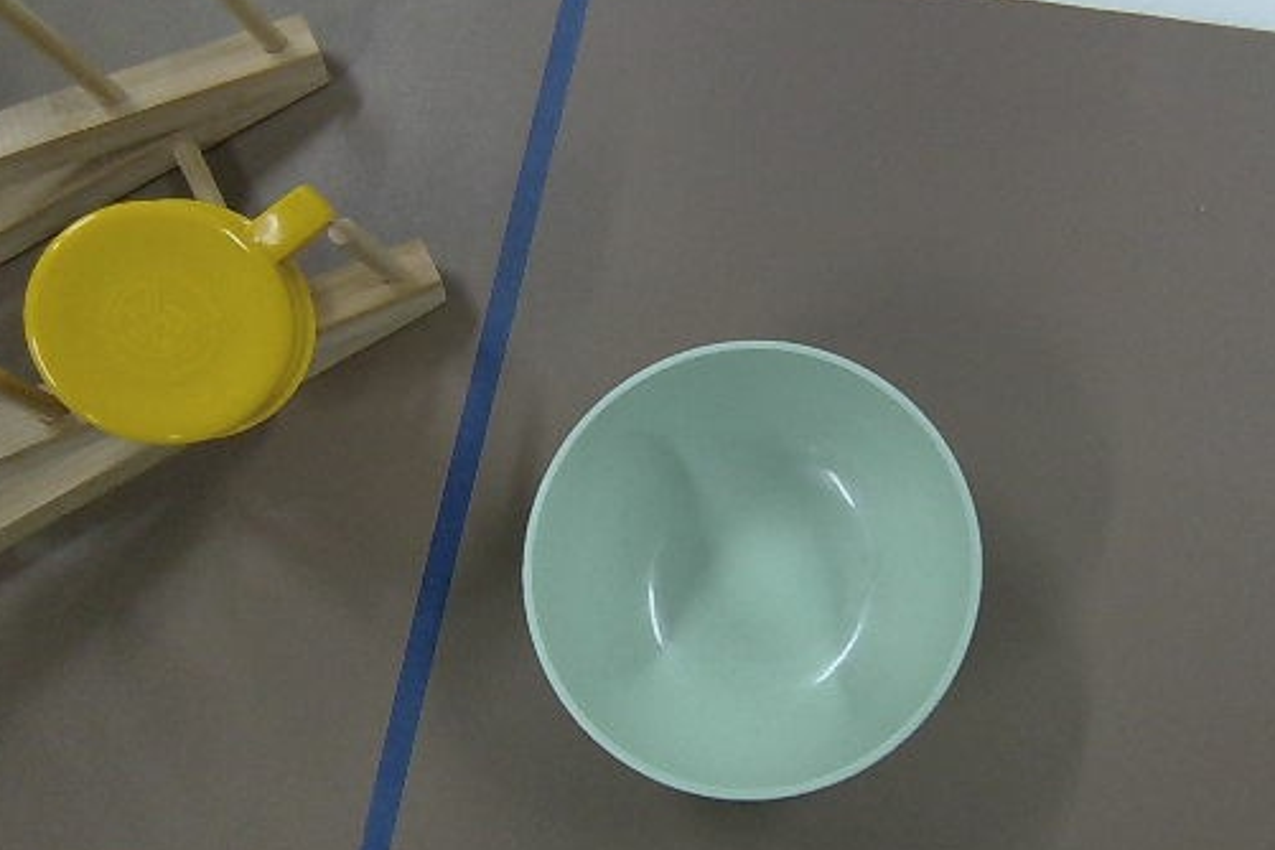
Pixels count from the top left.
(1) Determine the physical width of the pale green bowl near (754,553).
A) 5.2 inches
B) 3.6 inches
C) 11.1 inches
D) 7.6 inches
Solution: A)
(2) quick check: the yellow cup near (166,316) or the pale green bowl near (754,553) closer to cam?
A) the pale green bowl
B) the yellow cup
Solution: B)
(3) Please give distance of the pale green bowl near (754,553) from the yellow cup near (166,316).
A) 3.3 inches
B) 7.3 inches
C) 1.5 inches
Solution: B)
